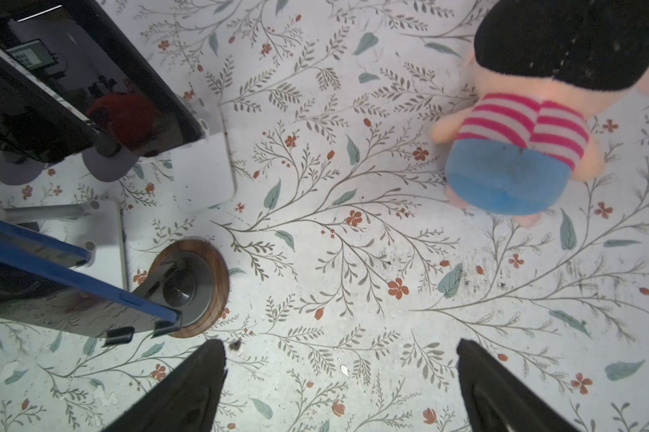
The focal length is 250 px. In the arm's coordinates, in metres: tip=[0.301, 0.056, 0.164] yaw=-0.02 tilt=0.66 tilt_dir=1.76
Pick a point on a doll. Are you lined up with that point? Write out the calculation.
Doll: at (564, 48)
Where the gripper would land, going straight down: (365, 295)
Error right in the picture ≈ 0.139 m
Error up in the picture ≈ 0.157 m
Picture right, in the arm's axes = (cos(yaw), sin(yaw)) = (cos(-0.02), sin(-0.02)) = (1.000, -0.020)
Picture up, in the arm's axes = (-sin(yaw), cos(yaw)) = (0.020, 1.000)
Move = error right × picture right + error up × picture up = 0.139 × (1.000, -0.020) + 0.157 × (0.020, 1.000) = (0.142, 0.154) m
Target = tip + move = (0.301, 0.056) + (0.142, 0.154) = (0.443, 0.210) m
Length of the move = √(0.142² + 0.154²) = 0.209 m
Lined up (within 0.02 m)? 0.209 ≥ 0.02, so no
